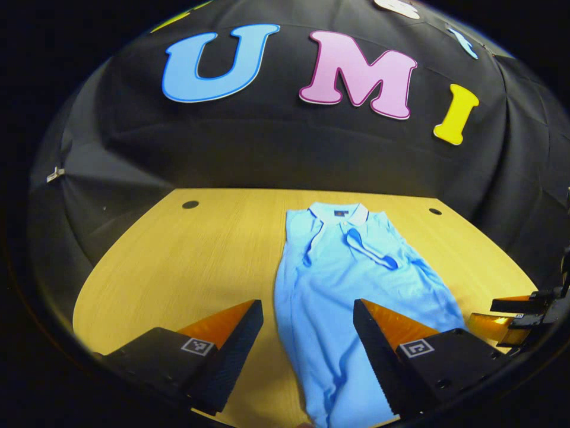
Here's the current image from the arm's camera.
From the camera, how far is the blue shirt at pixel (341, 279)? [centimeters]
27.9 centimeters
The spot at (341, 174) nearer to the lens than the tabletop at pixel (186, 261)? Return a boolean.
false
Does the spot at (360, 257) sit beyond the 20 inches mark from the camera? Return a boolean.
false
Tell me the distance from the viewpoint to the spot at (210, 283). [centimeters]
27.2 centimeters
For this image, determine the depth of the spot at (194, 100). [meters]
0.385 meters
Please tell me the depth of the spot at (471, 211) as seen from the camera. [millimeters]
606 millimeters
